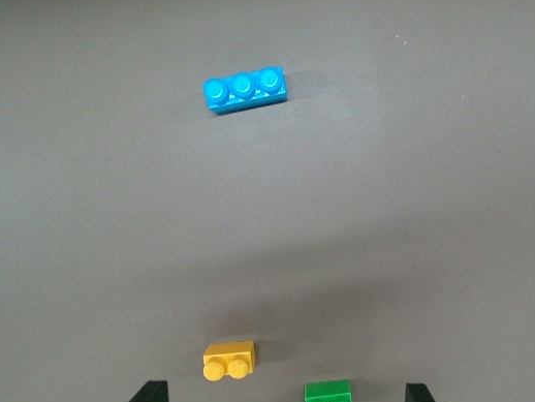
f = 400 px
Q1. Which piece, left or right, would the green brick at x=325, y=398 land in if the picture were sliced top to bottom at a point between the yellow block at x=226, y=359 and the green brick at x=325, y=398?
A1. Right.

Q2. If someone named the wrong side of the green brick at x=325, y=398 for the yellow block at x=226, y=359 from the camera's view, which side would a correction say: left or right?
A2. Left.

